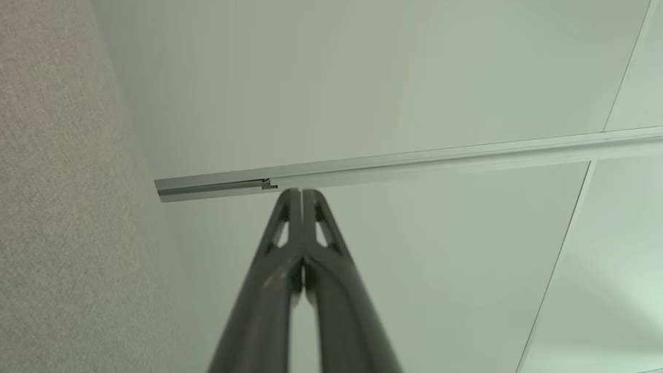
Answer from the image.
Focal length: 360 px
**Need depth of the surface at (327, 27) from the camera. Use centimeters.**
Maybe 51.9 cm.

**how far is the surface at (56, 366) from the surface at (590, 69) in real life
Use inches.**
Roughly 30.1 in in a straight line.

